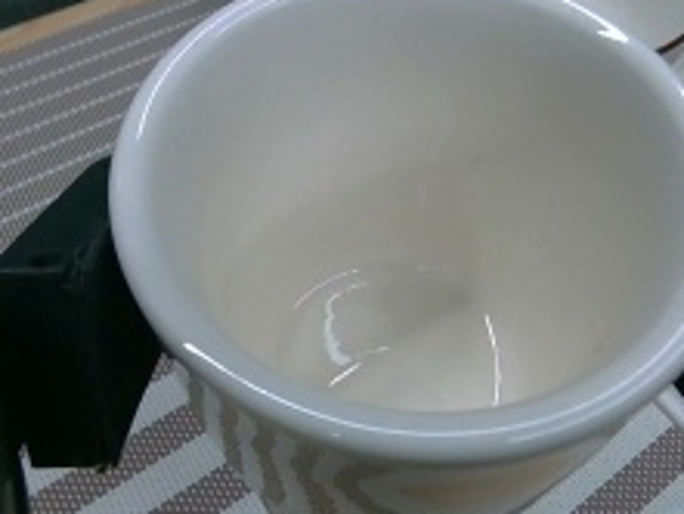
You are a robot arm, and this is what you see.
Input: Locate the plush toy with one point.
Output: Not found.
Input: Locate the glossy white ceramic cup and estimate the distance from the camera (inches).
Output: <428, 227>, 5 inches
